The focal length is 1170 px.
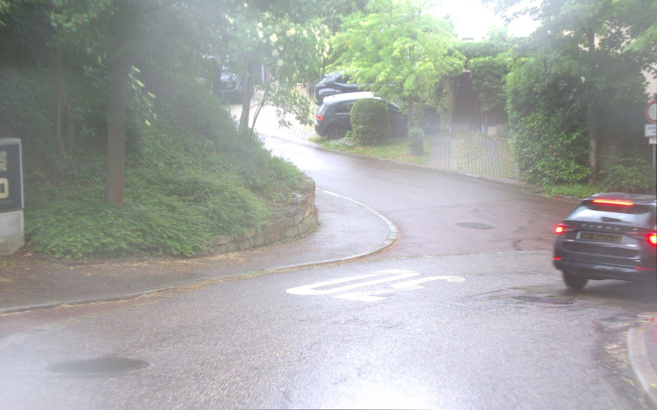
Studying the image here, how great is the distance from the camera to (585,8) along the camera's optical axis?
2795 cm

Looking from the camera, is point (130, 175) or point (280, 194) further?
point (280, 194)

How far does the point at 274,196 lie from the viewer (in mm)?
22497

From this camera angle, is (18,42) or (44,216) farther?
(18,42)

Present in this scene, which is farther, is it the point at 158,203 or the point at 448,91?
the point at 448,91

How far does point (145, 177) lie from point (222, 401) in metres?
12.7

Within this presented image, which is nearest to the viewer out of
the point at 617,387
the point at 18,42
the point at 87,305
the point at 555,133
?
the point at 617,387

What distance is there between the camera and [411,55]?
3677 centimetres

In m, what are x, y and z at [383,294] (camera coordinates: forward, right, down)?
(15.41, 0.75, 1.22)

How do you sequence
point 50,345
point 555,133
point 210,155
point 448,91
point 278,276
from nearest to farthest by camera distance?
point 50,345 → point 278,276 → point 210,155 → point 555,133 → point 448,91

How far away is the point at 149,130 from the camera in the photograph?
838 inches

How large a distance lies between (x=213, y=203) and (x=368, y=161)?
1628 cm

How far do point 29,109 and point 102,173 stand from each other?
1726 millimetres

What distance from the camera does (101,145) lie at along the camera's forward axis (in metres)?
20.5

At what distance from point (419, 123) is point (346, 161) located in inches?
130

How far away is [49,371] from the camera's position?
30.3ft

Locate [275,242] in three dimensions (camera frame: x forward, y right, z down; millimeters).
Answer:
(20452, -886, 716)

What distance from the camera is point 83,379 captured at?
8.87 meters

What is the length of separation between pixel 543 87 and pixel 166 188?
15.5 meters

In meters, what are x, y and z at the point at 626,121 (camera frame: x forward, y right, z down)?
(31.59, 8.10, -2.13)

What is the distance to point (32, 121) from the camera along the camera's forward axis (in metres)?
20.0

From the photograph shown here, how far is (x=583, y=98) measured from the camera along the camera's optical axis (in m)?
32.2

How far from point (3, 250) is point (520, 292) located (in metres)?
7.19
